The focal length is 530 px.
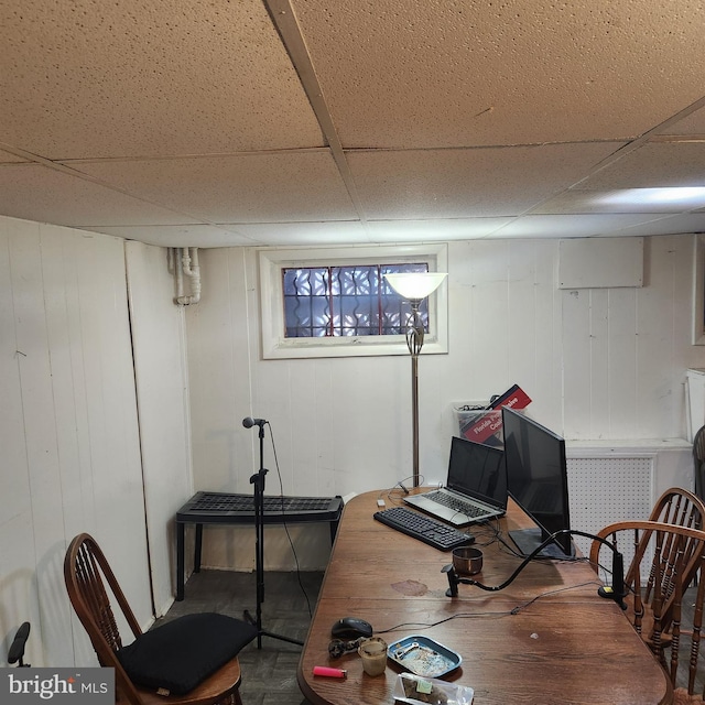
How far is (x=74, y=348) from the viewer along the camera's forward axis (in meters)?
2.30

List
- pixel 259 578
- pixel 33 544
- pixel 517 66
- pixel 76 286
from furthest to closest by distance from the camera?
1. pixel 259 578
2. pixel 76 286
3. pixel 33 544
4. pixel 517 66

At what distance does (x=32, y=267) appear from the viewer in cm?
206

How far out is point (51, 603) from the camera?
2064mm

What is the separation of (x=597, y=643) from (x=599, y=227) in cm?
207

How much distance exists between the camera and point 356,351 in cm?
342

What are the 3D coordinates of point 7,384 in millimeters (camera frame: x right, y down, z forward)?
(-1224, 115, 1872)

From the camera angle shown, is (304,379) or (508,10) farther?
(304,379)

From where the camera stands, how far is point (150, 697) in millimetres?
1634

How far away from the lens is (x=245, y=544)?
3543 millimetres

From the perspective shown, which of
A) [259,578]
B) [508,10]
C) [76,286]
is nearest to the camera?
[508,10]

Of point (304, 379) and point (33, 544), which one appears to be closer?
point (33, 544)

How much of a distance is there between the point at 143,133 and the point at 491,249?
104 inches

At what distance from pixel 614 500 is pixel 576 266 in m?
1.47

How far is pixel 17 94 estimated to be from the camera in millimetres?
818

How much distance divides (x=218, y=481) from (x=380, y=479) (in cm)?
108

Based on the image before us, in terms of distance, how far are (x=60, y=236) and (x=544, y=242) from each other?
8.77 feet

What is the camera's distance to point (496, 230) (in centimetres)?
288

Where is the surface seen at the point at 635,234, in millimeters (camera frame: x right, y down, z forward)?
(1672, -701, 3127)

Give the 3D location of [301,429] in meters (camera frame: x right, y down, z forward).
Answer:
(-0.34, 0.50, 3.48)

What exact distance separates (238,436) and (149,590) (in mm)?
1023

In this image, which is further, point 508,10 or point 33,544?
point 33,544

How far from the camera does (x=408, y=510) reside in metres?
2.48
